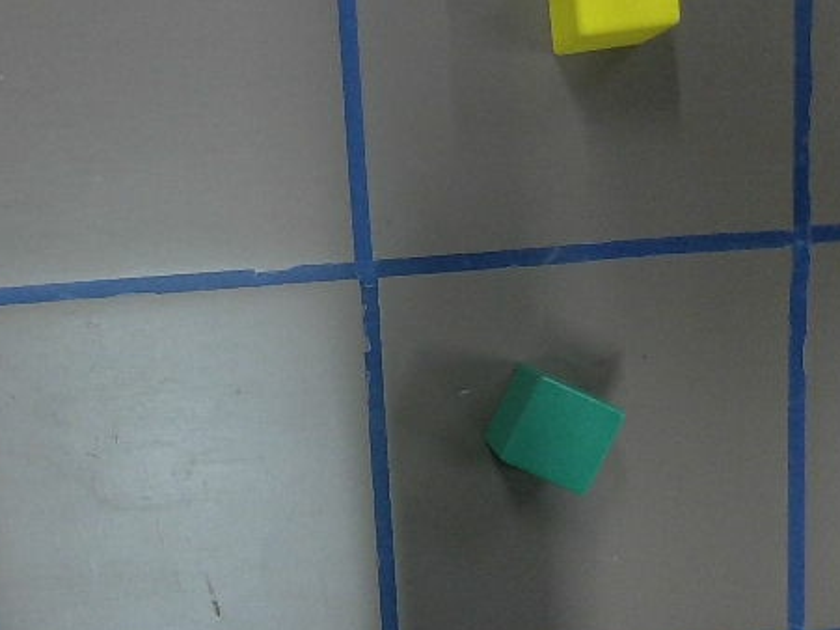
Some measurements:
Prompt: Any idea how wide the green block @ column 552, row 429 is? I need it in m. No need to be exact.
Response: About 0.06 metres across.

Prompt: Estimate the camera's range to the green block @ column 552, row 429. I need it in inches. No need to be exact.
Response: Around 18 inches.

